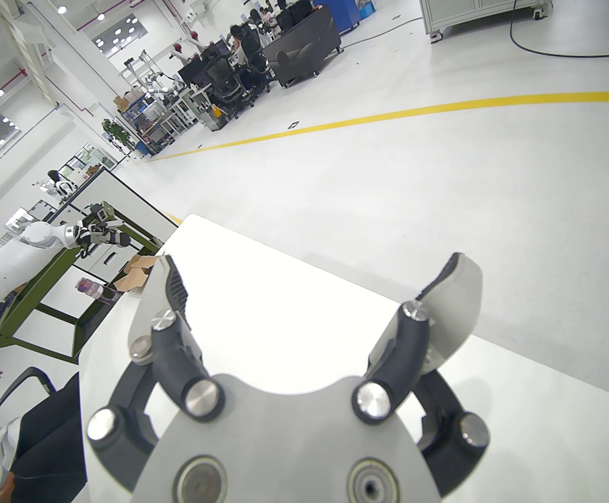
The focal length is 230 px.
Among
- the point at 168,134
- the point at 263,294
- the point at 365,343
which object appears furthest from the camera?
the point at 168,134

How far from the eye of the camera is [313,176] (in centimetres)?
170.7

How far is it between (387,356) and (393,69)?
2807mm

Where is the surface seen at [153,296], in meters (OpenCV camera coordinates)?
(-0.057, 0.023, 0.087)

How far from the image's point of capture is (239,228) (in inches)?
69.66

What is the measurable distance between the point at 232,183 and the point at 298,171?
0.793 m

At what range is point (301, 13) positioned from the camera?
2.553m

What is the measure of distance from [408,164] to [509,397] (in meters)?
1.340

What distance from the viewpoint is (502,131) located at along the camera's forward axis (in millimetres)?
1096

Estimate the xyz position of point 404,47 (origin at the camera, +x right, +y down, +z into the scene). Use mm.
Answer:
(1149, -2072, 2307)

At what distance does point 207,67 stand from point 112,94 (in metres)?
3.229

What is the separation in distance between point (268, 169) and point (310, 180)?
60.9 centimetres

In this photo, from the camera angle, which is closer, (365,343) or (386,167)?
(365,343)

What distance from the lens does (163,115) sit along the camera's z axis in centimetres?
429.2

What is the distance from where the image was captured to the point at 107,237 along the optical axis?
28.20 inches

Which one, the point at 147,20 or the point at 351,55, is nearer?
the point at 351,55

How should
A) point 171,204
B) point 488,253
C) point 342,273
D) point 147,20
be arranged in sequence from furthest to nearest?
point 147,20
point 171,204
point 342,273
point 488,253

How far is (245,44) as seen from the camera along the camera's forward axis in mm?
3206

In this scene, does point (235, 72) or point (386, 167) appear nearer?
point (386, 167)

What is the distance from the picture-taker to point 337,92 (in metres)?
2.431

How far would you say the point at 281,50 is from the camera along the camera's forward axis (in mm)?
2743

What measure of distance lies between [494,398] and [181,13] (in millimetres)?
8671

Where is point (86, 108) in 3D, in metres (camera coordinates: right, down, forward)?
(-5.154, -3.167, 5.065)
